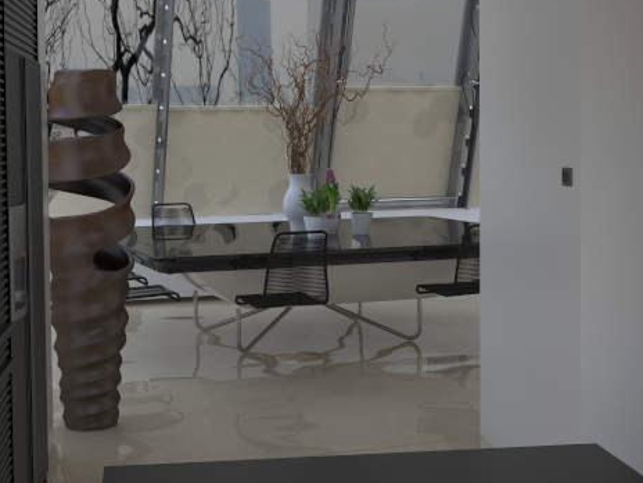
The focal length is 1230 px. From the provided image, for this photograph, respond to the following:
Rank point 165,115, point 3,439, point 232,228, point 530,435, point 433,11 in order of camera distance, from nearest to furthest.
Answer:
point 3,439 → point 530,435 → point 232,228 → point 165,115 → point 433,11

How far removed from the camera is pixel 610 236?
4.59 m

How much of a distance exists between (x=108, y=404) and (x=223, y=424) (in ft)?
1.96

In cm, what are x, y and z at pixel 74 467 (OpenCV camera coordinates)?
(-112, 102, 561)

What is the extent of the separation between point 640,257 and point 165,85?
670 cm

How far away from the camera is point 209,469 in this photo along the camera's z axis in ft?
7.87

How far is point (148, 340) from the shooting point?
895 cm

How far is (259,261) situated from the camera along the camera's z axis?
301 inches

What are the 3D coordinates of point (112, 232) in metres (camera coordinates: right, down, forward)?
(-1.04, -0.05, 6.16)

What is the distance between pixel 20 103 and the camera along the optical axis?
4.57 meters

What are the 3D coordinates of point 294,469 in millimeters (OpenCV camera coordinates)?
(-52, 439, 2393)

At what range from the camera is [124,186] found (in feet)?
21.0

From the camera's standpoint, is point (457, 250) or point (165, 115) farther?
point (165, 115)

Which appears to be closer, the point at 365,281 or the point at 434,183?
the point at 365,281

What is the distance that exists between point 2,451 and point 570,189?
2266mm

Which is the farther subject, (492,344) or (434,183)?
(434,183)

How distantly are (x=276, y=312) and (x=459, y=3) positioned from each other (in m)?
3.58

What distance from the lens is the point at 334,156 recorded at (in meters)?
11.7

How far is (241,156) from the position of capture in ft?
37.2

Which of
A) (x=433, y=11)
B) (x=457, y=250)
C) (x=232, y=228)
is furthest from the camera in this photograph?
(x=433, y=11)

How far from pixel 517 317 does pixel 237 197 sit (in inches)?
248

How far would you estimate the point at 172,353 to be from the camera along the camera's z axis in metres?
8.44

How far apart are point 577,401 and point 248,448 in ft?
6.04
